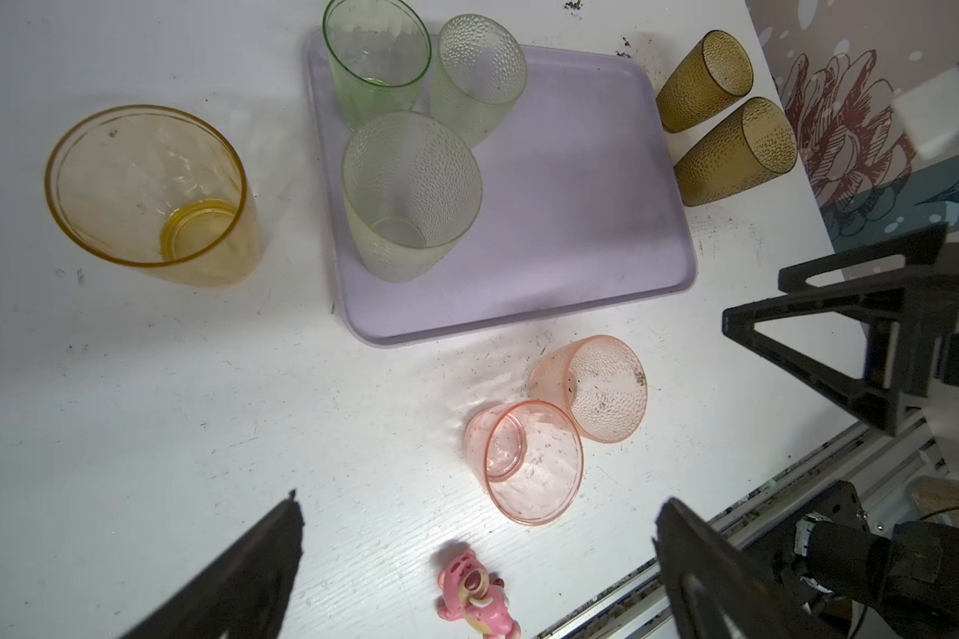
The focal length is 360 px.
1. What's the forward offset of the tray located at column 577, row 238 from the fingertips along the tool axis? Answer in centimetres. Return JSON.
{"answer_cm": 30.2}
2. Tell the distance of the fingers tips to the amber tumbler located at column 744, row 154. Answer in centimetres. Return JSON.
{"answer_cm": 40.1}
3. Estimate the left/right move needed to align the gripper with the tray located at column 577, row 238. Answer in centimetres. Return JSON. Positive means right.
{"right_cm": 10.7}
